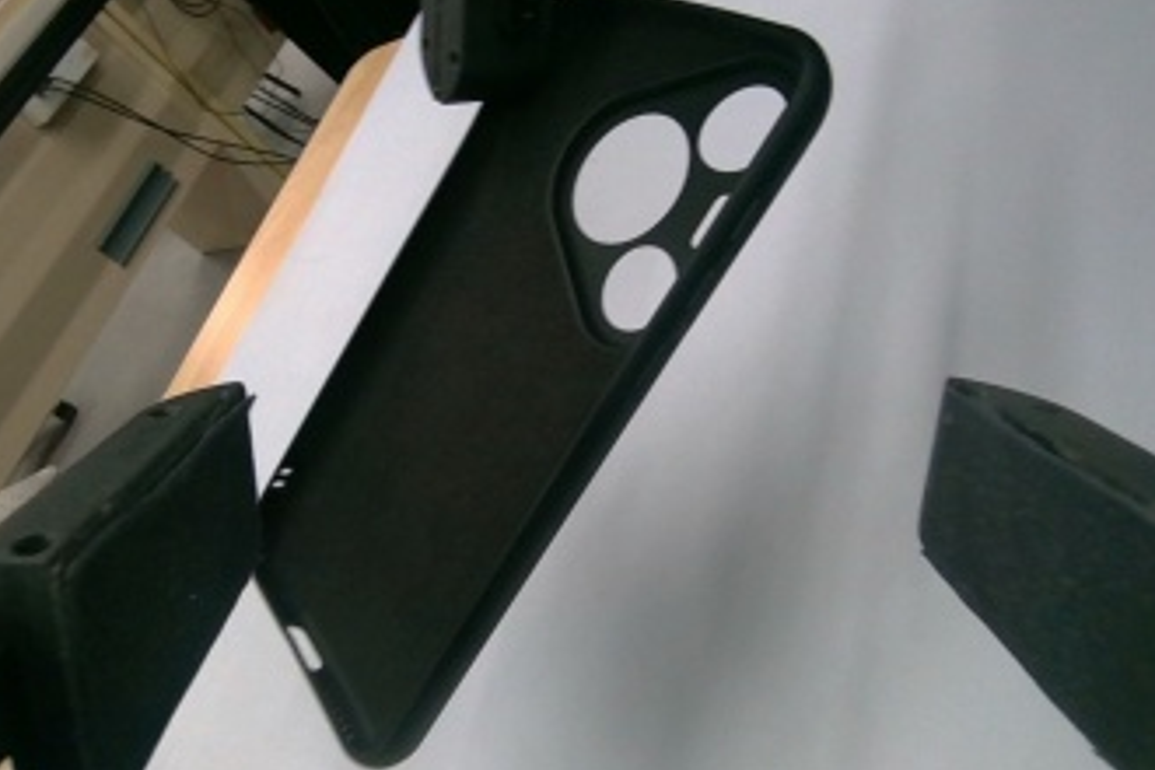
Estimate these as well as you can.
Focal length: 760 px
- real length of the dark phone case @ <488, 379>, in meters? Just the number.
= 0.16
